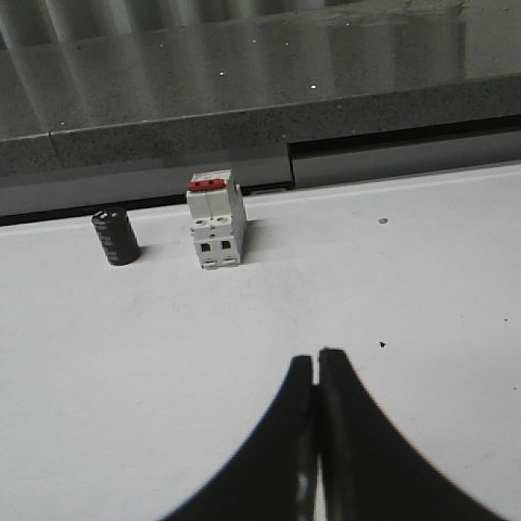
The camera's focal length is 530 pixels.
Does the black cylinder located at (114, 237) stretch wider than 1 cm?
yes
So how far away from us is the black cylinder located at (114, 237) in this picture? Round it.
47 cm
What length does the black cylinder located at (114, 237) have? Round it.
5 cm
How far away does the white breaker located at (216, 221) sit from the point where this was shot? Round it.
45 cm
